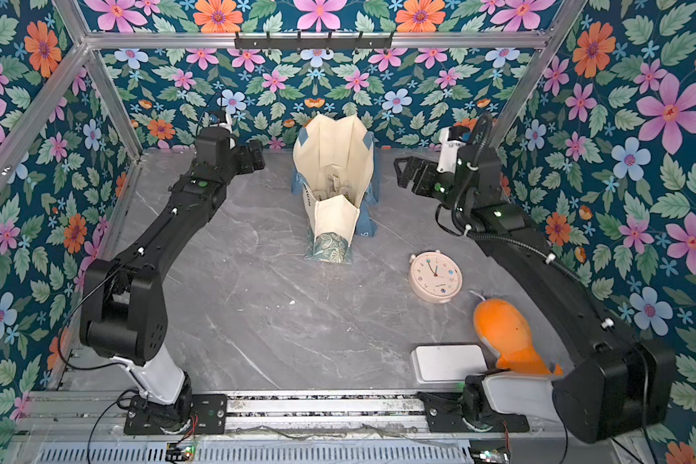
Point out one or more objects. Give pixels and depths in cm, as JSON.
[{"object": "pink round alarm clock", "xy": [435, 276], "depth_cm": 92.5}, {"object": "black hook rail", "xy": [287, 43], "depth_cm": 93.9}, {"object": "white rectangular box", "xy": [432, 363], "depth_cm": 78.5}]
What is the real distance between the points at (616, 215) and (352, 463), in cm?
75.1
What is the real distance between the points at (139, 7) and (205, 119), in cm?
36.6
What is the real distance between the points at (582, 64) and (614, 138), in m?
0.201
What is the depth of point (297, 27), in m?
0.942
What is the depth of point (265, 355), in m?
0.842
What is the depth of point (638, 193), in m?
0.738
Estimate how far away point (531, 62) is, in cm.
100.4
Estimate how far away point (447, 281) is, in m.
0.913
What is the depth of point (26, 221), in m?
0.794
